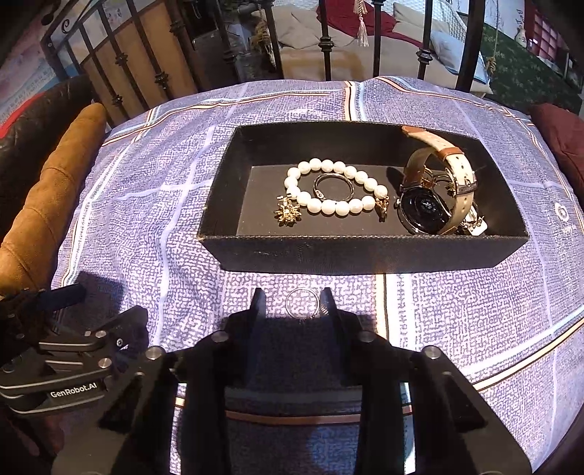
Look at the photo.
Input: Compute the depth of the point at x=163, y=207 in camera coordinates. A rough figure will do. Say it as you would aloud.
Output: One hundred sixty-eight millimetres.
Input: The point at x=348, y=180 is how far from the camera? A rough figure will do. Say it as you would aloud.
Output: One hundred sixty millimetres.
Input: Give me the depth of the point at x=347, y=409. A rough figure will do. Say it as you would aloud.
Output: Eighty-nine millimetres.
